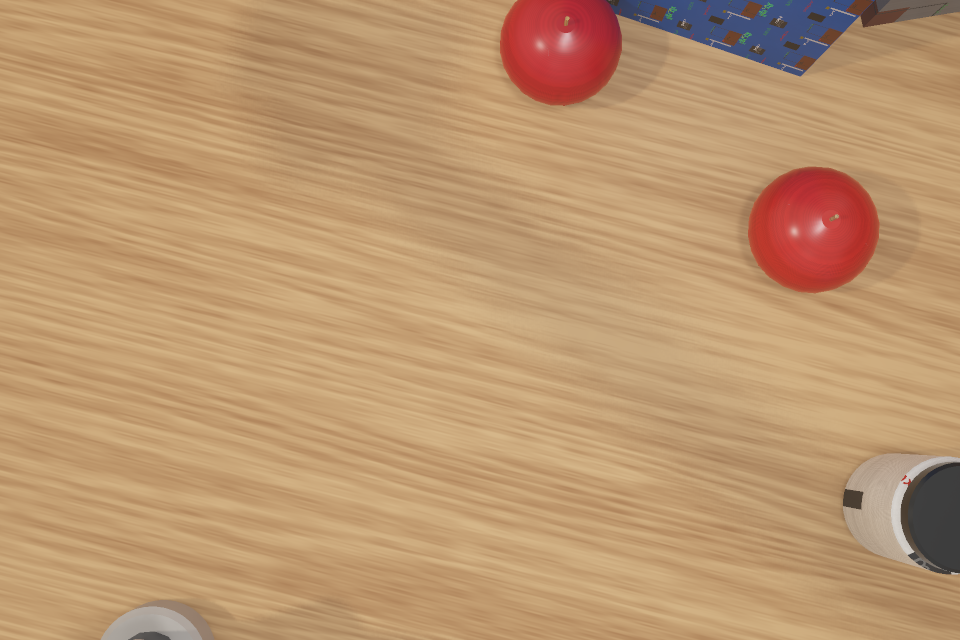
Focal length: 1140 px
Relative to the camera, pixel (921, 571) sits at a depth of 749 mm.
Relative to the camera, pixel (857, 28) sits at a depth of 783 mm.
The estimated depth of pixel (773, 0) from the camera is 681 mm.
Measured point to point, pixel (857, 28) and pixel (95, 423) are 577 mm apart.
The straight-line distance between pixel (607, 539) and pixel (4, 381) is 409 mm.
Pixel (4, 381) appears at a camera distance of 750 mm.
The estimated depth of pixel (607, 539) from the camera is 747 mm.
